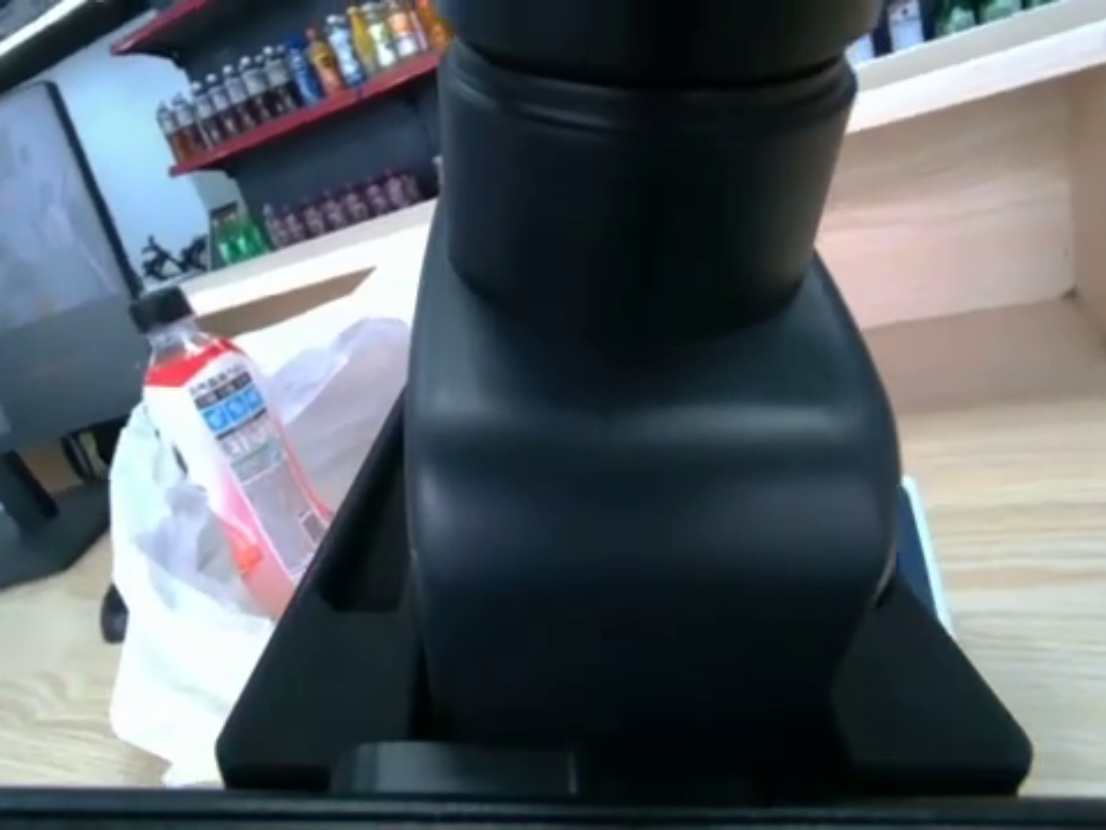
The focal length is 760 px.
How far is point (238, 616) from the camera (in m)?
0.448
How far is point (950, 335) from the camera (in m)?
0.516
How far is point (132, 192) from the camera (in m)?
4.481
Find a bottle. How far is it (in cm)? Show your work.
Position in the image: (213, 411)
Edge pixels: (186, 470), (280, 416)
Apparent size = sqrt((280 - 186)**2 + (470 - 416)**2) = 108 px
Physical size ~ 5.9 cm
Distance from the camera = focal length * physical size / apparent size = 760 * 5.9 / 108 = 41.5 cm
